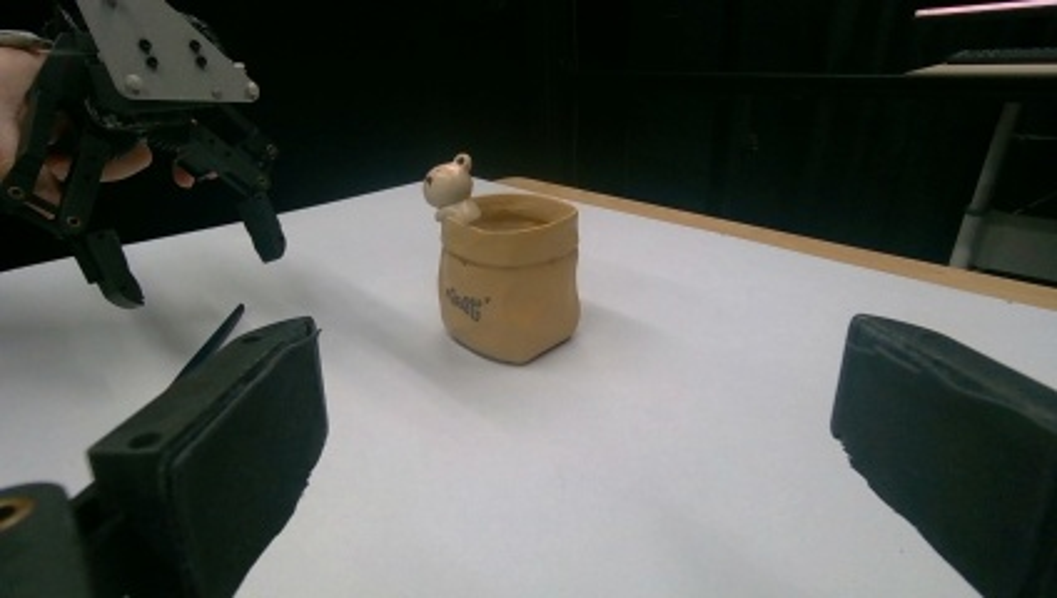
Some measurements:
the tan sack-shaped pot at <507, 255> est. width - 8 cm
